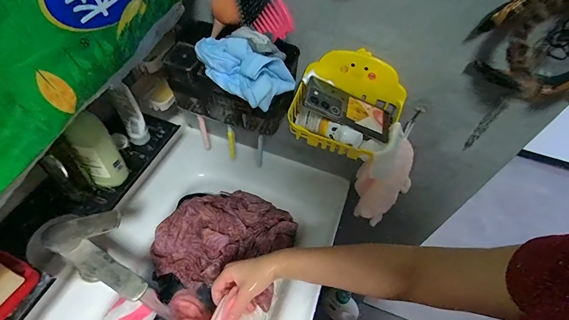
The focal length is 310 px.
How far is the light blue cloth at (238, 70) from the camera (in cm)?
49.0
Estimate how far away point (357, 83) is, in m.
0.498
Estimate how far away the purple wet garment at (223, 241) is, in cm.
69.9
